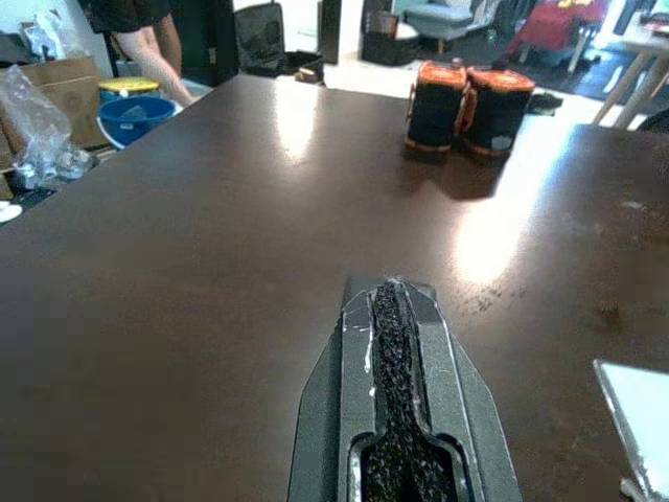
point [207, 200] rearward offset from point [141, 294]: 11 cm
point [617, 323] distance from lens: 31 cm
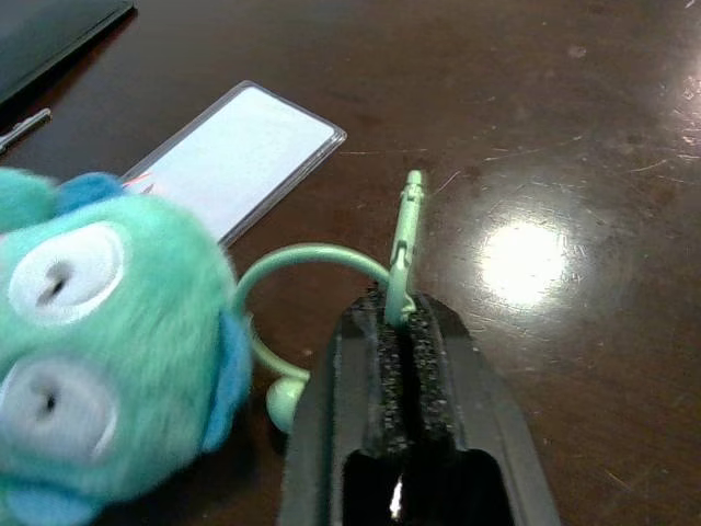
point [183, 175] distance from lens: 17 cm
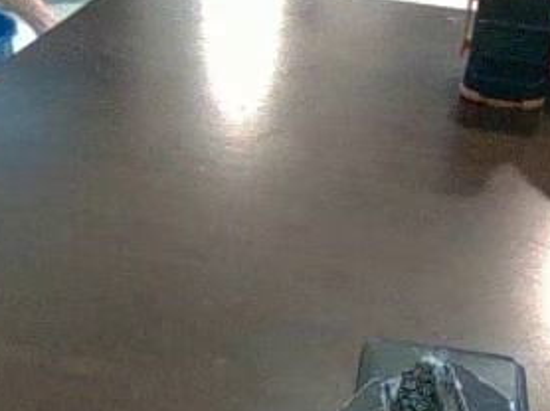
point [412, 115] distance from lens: 54 cm
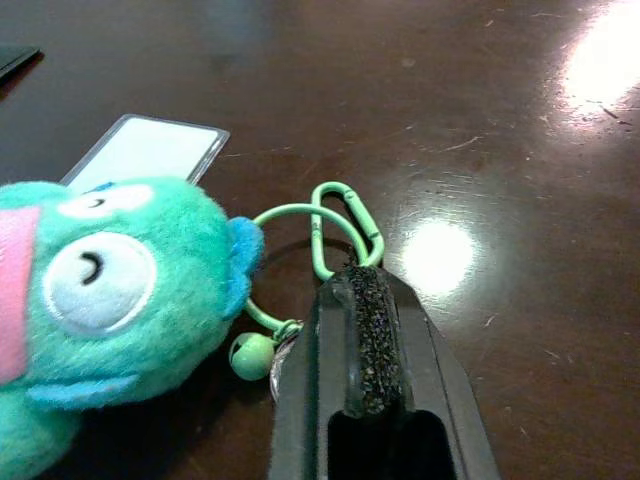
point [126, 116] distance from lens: 19 cm
